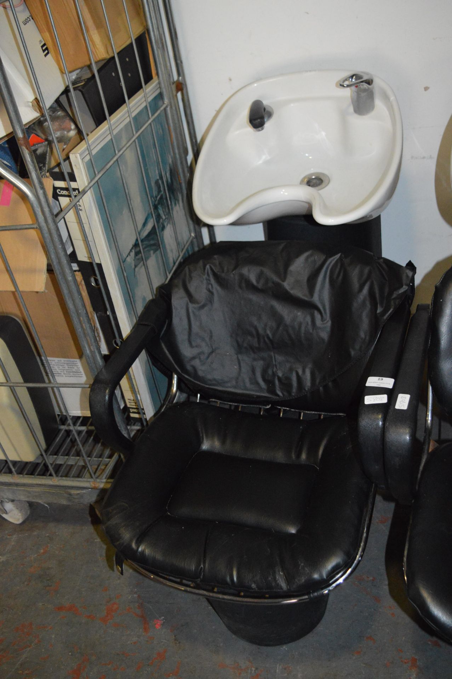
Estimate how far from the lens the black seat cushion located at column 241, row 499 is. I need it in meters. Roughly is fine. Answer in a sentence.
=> The distance from the camera to the black seat cushion located at column 241, row 499 is 1.62 meters.
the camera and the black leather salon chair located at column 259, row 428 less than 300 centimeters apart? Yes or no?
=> yes
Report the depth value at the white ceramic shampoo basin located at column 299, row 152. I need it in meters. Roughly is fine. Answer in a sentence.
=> The camera is separated from the white ceramic shampoo basin located at column 299, row 152 by 1.97 meters.
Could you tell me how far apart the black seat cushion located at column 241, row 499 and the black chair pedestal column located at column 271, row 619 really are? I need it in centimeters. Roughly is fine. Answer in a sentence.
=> The vector from the black seat cushion located at column 241, row 499 to the black chair pedestal column located at column 271, row 619 has a length of 26 centimeters.
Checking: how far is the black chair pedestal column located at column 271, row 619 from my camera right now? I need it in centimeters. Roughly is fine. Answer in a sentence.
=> From the viewpoint of this photo, the black chair pedestal column located at column 271, row 619 is 166 centimeters away.
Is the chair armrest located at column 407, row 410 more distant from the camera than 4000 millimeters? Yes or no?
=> no
